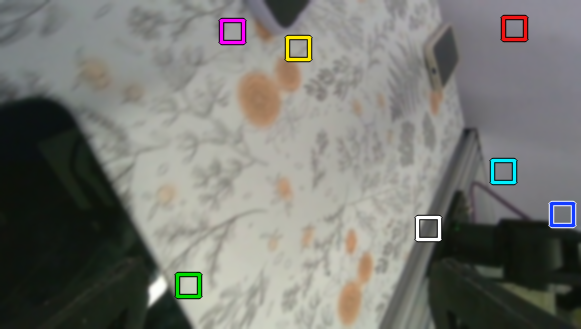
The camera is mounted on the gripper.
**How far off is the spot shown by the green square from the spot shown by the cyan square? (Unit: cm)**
76.3 centimeters

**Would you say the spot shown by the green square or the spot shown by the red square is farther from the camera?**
The spot shown by the red square

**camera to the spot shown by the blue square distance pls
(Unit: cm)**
70.6 centimeters

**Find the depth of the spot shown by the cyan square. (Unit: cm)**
72.4 centimeters

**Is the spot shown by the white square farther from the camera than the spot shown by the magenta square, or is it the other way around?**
The spot shown by the white square

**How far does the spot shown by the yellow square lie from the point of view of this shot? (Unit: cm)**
26.2 centimeters

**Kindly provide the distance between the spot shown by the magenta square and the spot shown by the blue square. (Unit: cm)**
82.3 centimeters

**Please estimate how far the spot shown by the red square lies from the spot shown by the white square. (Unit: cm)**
40.8 centimeters

